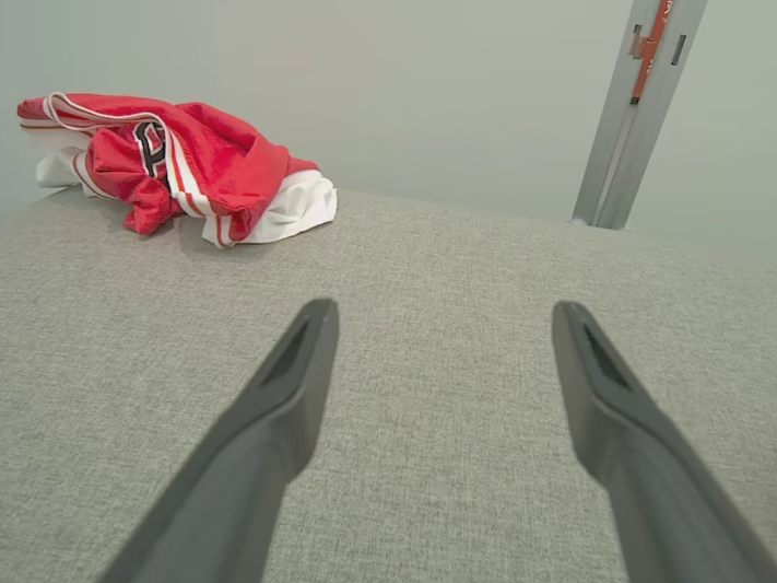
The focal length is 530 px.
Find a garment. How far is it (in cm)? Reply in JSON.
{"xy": [168, 156], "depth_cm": 33.7}
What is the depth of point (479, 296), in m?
0.33
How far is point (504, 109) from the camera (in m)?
0.70
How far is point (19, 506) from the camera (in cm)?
19.3
